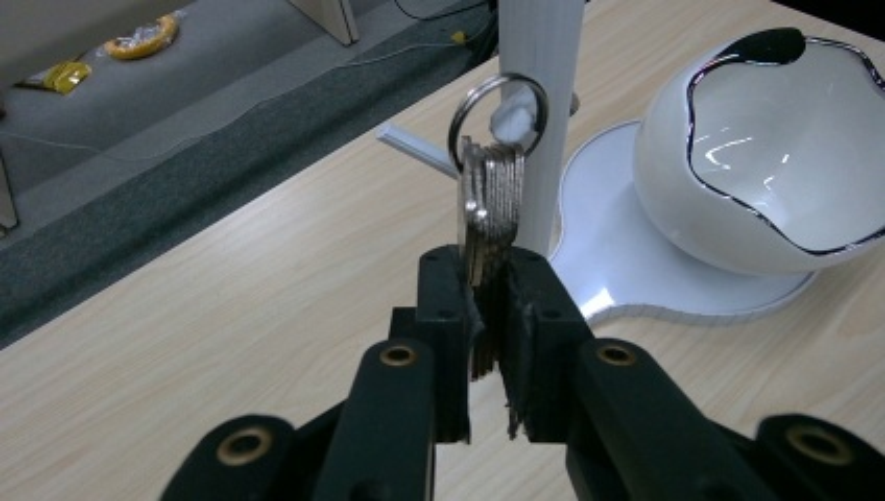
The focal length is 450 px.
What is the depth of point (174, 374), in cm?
29.5
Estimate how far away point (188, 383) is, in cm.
29.1
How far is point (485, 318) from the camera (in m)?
0.102
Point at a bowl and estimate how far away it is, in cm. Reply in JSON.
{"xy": [760, 151], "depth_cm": 27.9}
